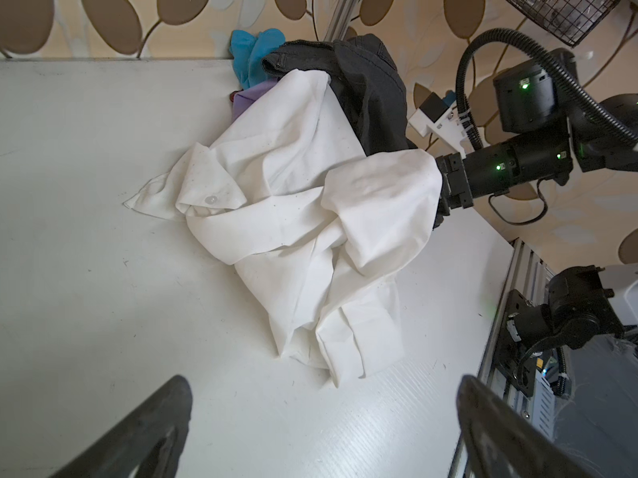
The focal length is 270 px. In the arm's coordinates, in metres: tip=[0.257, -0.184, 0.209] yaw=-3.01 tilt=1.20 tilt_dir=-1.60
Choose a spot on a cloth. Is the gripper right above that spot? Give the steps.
Cloth: at (316, 216)
Spot straight below the gripper: (233, 443)
Gap right in the picture ~ 0.034 m
Gap up in the picture ~ 0.177 m
Picture right, in the arm's axes = (cos(yaw), sin(yaw)) = (cos(-3.01), sin(-3.01)) = (-0.991, -0.131)
Picture up, in the arm's axes = (-sin(yaw), cos(yaw)) = (0.131, -0.991)
Move = gap right * picture right + gap up * picture up = 0.034 * (-0.991, -0.131) + 0.177 * (0.131, -0.991) = (-0.011, -0.180) m
New position = tip + move = (0.257, -0.184) + (-0.011, -0.180) = (0.246, -0.364) m
Distance to move = sqrt((-0.011)**2 + (-0.180)**2) = 0.180 m
Lined up (within 0.02 m)? 0.180 >= 0.02, so no
